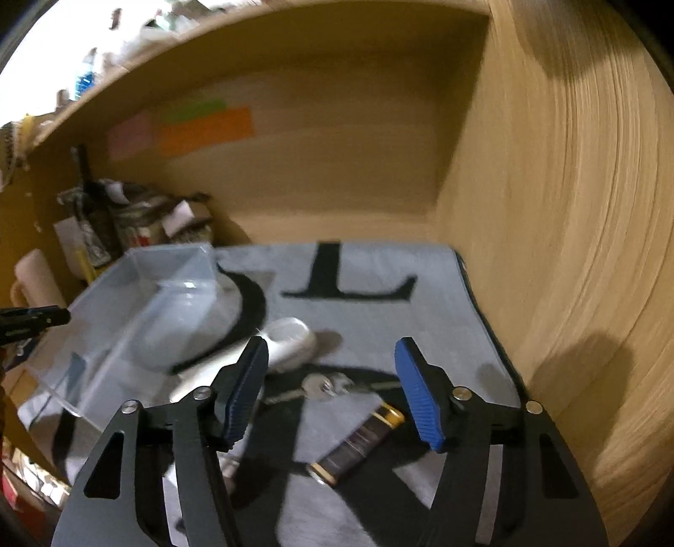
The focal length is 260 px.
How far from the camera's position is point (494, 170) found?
0.695 feet

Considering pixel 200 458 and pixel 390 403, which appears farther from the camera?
pixel 390 403

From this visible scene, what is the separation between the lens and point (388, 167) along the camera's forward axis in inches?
16.20

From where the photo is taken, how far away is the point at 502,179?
7.88 inches

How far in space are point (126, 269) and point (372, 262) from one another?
14.81 inches

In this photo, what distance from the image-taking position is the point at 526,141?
147 mm

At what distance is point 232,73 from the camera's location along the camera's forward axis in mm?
319

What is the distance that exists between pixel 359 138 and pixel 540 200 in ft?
1.049

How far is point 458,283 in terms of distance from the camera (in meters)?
0.308

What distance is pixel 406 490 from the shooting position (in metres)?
0.126

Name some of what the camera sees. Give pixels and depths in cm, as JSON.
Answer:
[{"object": "mat", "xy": [379, 261], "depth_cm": 37.3}, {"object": "box", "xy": [148, 295], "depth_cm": 34.3}, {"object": "battery", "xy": [358, 442], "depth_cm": 15.6}]

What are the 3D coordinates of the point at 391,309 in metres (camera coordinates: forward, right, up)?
(0.296, 0.072, -0.035)

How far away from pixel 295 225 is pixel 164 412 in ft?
1.454

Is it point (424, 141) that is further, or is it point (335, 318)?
point (424, 141)

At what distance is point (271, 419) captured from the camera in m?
0.187

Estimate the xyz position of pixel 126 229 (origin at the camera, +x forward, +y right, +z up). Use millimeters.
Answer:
(374, -386, 95)

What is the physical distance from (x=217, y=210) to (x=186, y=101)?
23.8 centimetres

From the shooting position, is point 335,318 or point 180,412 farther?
point 335,318
